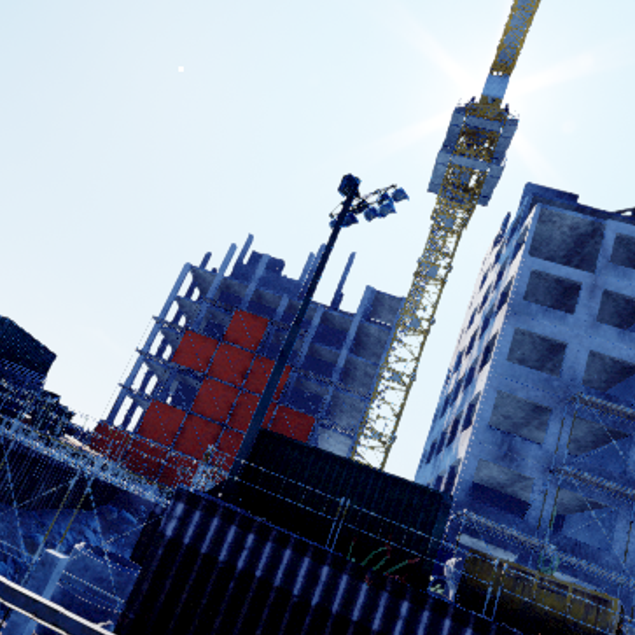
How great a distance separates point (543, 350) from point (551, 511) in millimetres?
11209

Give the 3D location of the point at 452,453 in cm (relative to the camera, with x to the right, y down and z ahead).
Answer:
(793, 836, 3467)

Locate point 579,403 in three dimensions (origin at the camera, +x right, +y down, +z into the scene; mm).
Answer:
(13667, 4662, 31292)

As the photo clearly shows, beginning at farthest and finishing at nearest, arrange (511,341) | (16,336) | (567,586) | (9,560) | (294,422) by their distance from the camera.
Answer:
(294,422) > (511,341) > (16,336) > (9,560) > (567,586)

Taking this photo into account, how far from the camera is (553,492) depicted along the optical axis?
2978cm

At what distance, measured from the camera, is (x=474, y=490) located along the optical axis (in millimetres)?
37465

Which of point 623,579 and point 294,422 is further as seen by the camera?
point 294,422

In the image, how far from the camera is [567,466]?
28607mm

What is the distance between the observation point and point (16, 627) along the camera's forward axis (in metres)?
15.1

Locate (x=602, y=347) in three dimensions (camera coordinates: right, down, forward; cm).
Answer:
(1555, 178, 3302)

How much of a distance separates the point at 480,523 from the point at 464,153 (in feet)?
113

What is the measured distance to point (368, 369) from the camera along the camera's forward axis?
60.1 metres

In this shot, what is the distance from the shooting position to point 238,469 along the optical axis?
15.3 meters

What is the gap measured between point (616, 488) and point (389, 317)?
48.3 m

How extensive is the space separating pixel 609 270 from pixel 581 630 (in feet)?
83.2

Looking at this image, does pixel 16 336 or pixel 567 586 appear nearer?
pixel 567 586

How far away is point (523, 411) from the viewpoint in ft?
114

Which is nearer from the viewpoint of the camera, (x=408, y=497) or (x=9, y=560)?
(x=408, y=497)

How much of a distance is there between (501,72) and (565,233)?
25.5 m

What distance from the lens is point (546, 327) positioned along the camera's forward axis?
3348 cm

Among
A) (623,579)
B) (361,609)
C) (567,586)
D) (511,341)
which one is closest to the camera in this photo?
(361,609)

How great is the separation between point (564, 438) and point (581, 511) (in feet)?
22.0

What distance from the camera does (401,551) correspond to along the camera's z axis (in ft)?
48.8
